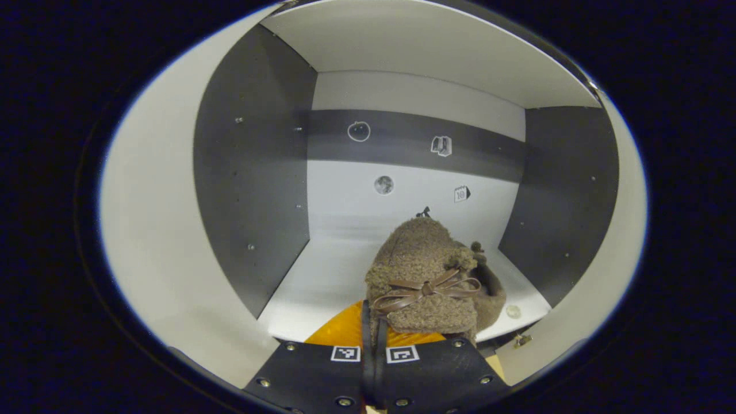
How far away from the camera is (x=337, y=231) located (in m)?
0.314

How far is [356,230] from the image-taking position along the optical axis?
314 mm

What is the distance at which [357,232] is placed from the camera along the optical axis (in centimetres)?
31.5
